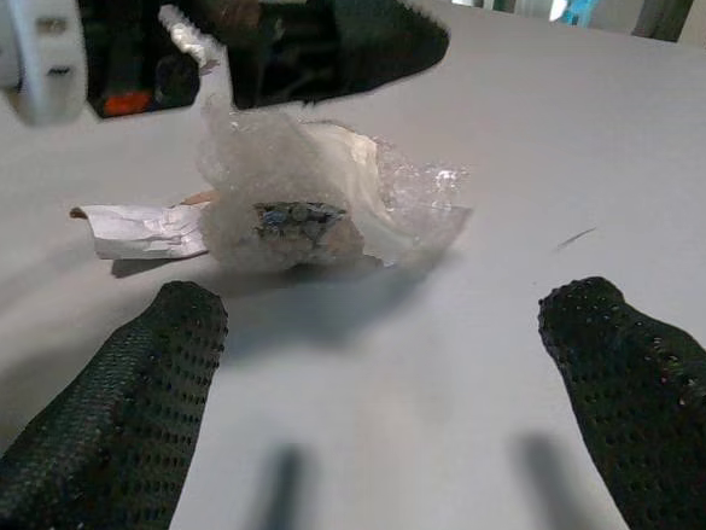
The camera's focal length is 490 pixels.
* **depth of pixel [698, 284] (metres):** 0.207
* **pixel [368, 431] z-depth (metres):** 0.160
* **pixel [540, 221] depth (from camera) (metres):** 0.248
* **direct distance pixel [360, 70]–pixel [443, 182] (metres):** 0.122
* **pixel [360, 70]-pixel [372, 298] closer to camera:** pixel [360, 70]
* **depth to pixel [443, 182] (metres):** 0.254
